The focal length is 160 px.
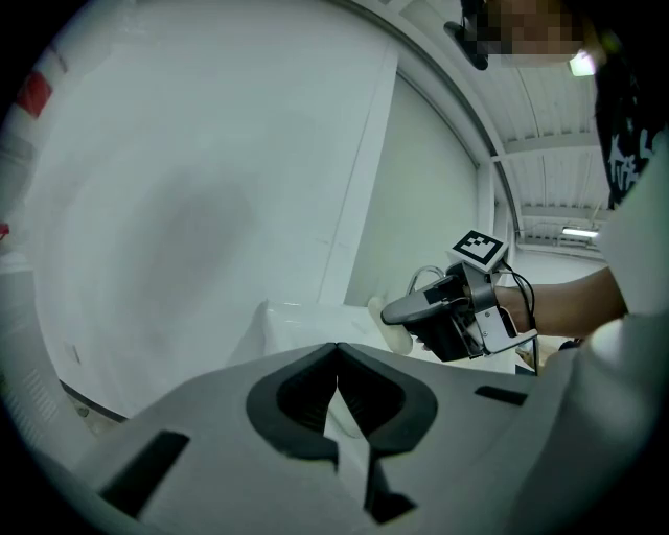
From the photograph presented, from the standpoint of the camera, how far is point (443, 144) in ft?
3.08

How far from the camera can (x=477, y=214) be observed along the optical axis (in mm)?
1311

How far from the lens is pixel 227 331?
1.182 ft

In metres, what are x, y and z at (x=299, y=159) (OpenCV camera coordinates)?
(-0.103, -0.302, 0.388)

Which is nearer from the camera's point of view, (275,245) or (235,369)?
(235,369)

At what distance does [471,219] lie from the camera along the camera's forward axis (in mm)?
1256

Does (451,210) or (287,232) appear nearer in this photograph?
(287,232)

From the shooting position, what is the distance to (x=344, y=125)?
0.43m

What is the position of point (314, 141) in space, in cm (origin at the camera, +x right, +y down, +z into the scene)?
(-6.5, -37.3, 39.6)

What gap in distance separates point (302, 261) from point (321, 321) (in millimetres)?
175

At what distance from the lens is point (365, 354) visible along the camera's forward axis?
88 millimetres

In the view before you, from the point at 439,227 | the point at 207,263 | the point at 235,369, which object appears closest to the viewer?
the point at 235,369

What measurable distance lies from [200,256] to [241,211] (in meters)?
0.15

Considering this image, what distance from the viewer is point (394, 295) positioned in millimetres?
804

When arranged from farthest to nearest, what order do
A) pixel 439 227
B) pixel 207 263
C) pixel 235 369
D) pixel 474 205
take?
pixel 474 205
pixel 439 227
pixel 207 263
pixel 235 369

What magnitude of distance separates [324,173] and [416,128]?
36.56 inches

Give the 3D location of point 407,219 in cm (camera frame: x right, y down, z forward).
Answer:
(38.0, -25.1, 78.6)

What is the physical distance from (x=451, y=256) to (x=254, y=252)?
408mm

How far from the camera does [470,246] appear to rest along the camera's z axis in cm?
17.1

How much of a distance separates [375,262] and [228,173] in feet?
2.10

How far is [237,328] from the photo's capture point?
0.37 metres

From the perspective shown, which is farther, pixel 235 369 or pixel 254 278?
pixel 254 278

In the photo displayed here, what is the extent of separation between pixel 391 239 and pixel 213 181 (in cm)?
72.7
